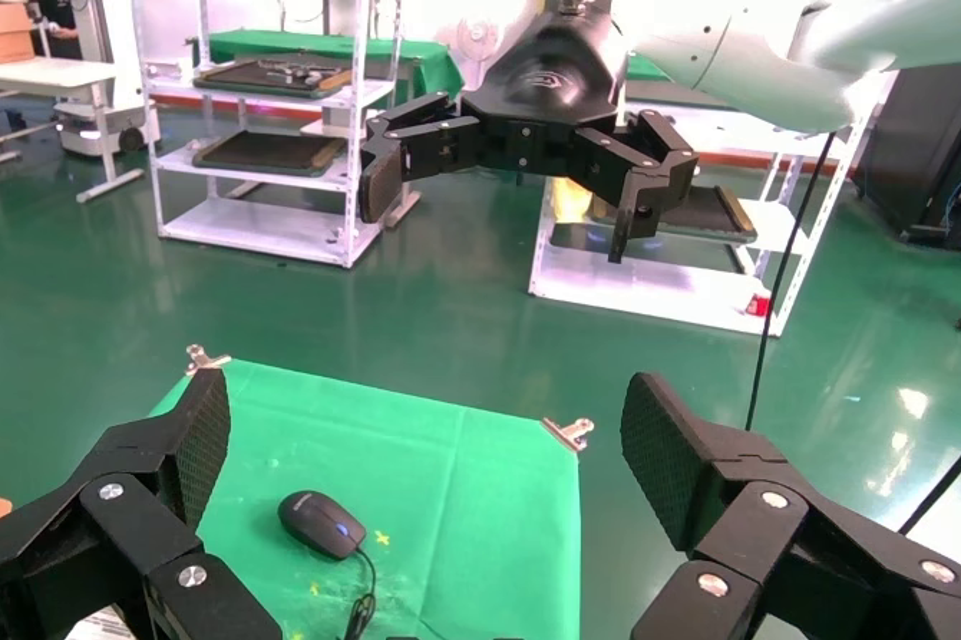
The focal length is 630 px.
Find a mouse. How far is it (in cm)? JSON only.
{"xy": [316, 520], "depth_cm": 65.1}
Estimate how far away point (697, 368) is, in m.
2.143
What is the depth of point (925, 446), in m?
1.793
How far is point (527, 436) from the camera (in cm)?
83.3
